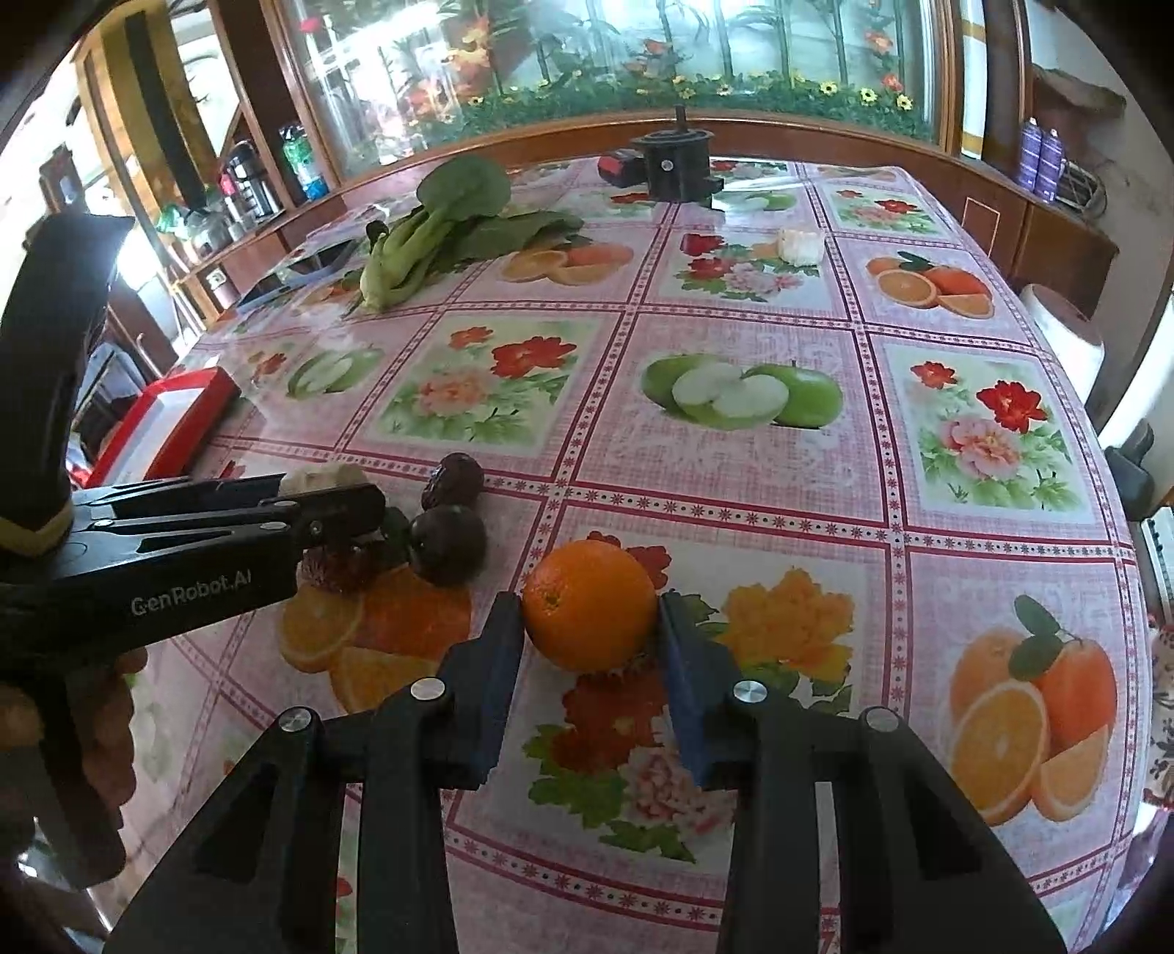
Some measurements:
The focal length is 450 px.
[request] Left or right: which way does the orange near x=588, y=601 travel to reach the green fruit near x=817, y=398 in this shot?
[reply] right
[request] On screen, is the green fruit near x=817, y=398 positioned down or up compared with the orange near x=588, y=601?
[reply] up
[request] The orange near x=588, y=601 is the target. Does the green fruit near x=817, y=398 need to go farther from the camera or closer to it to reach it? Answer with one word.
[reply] closer
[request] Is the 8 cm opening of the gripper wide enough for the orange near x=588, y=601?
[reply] yes
